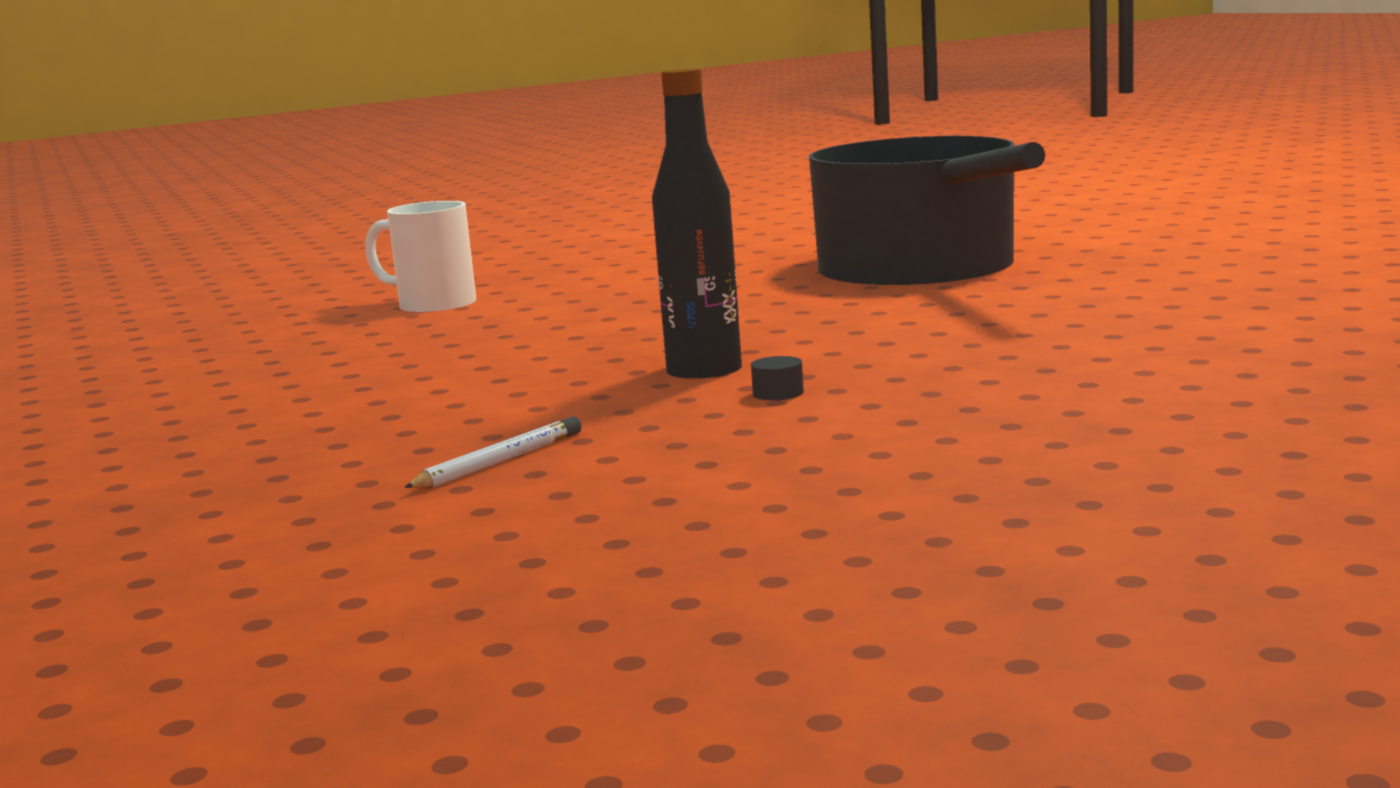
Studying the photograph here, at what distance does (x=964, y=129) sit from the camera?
2.63 meters

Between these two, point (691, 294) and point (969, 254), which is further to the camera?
point (969, 254)

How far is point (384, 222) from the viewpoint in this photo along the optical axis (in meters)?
1.55

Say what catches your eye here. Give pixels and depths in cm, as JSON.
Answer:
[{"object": "bottle", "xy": [694, 241], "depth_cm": 117.4}, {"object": "marker", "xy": [496, 453], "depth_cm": 102.6}]

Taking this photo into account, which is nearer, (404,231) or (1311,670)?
(1311,670)

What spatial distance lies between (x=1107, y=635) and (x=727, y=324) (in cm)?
53.9

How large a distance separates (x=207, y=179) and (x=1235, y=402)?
84.74 inches

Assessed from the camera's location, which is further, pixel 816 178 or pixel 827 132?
pixel 827 132

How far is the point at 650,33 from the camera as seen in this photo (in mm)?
4504

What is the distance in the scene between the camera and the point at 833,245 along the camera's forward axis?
59.45 inches

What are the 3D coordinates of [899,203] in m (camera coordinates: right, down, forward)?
(0.185, -0.177, 1.452)

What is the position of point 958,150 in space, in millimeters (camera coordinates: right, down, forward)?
(266, -251, 1611)

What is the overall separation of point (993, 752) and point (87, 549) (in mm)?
576

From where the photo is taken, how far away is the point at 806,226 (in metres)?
1.83

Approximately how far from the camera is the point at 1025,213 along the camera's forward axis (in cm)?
180.0

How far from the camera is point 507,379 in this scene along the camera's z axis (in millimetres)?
1246

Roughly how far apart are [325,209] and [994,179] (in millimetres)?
1154

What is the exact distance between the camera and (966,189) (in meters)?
1.45
